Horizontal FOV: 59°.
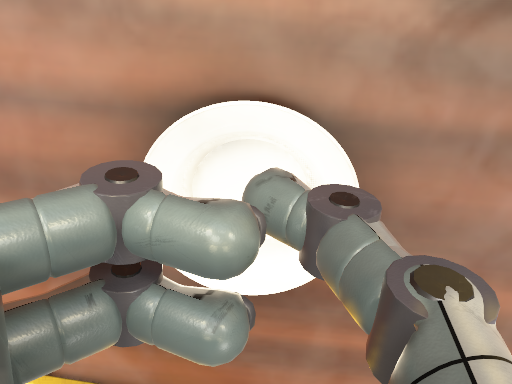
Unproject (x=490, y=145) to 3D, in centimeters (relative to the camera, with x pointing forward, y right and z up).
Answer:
(20.3, 10.6, 2.1)

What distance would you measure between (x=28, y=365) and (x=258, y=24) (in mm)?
148

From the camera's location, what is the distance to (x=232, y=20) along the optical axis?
183 millimetres

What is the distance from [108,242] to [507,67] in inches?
6.99

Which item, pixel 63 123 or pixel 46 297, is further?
pixel 63 123

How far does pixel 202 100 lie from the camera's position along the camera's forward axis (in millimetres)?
200

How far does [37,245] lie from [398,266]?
6.5 centimetres

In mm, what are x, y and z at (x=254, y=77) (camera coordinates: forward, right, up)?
(194, -1, 49)

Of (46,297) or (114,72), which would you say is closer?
(46,297)

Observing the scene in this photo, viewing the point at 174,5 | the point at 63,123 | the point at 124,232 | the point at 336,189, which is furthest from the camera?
the point at 63,123

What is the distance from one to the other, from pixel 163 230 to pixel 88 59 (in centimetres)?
14.1

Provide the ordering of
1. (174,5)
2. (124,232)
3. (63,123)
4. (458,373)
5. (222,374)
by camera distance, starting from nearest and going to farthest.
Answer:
1. (458,373)
2. (124,232)
3. (174,5)
4. (63,123)
5. (222,374)

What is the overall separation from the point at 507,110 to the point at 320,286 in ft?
0.411

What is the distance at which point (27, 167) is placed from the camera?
0.726 ft

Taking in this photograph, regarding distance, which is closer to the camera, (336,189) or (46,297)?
(46,297)

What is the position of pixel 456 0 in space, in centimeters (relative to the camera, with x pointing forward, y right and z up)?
(17.5, 7.8, 7.5)

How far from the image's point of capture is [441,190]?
215mm

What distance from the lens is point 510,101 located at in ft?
0.633

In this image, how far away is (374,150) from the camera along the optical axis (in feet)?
0.679

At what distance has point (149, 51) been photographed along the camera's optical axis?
0.627 feet

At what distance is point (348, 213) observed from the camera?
10.4 cm

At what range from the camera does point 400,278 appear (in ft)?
0.272

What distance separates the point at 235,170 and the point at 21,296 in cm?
15.5
